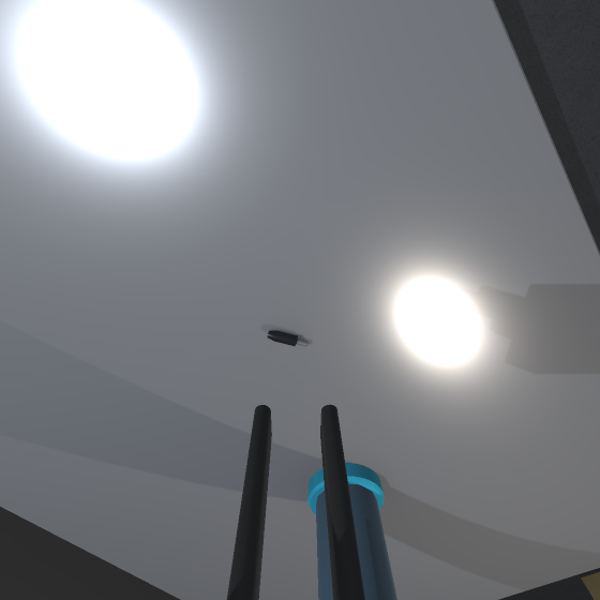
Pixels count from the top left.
Q1. Quick one: depth of the point at column 192, row 563?
A1. 50.3 centimetres

Q2. Which is the more faraway one, the point at column 380, row 111 or the plug at column 286, row 338?
A2. the plug at column 286, row 338

Q3. In this picture, how far from the camera is the point at column 145, row 489?
A3. 42.5 centimetres

Q4. Tell me how far into the scene the point at column 283, row 274 sits, measured from the camera.
A4. 29.2 centimetres

